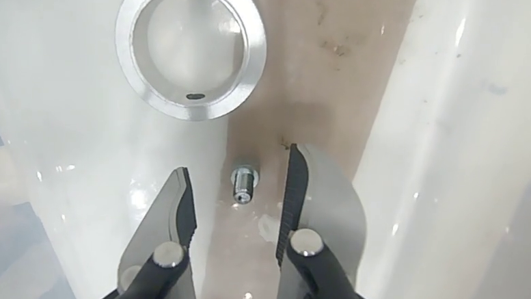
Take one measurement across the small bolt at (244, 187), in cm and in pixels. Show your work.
Actual span ≈ 1.7 cm
Edge pixels: (244, 164), (244, 204)
Span in the image = 204 - 164 = 40 px
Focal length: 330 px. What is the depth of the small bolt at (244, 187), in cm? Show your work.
Depth = focal length · actual span / span in the image = 330 · 1.7 / 40 = 14.0 cm
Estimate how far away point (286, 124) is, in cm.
13.4
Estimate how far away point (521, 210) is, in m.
0.152
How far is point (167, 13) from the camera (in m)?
0.113
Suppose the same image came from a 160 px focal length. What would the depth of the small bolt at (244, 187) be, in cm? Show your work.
Depth = focal length · actual span / span in the image = 160 · 1.7 / 40 = 6.8 cm
